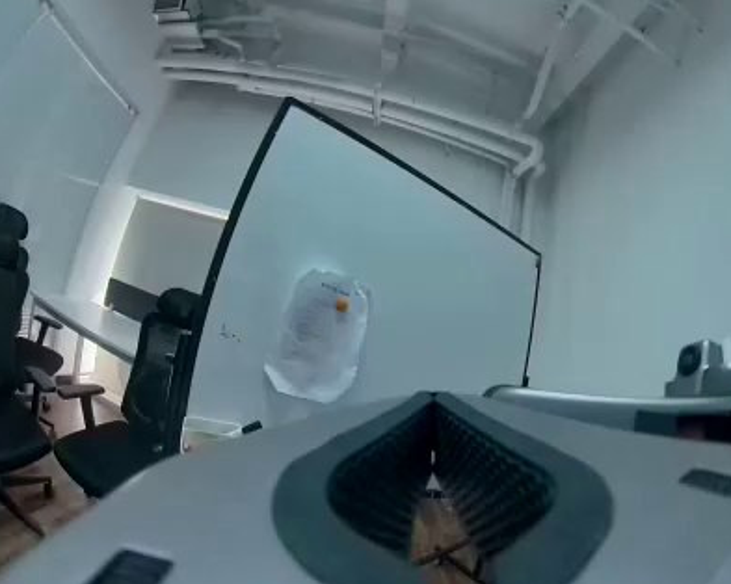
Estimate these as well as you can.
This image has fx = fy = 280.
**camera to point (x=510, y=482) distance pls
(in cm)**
~6.5 centimetres

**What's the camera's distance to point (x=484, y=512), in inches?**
~3.0 inches

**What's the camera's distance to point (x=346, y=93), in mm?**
~1852 millimetres

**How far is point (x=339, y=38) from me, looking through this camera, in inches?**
~79.0 inches

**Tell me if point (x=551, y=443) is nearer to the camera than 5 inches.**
Yep

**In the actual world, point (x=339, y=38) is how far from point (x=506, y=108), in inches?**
~67.5 inches

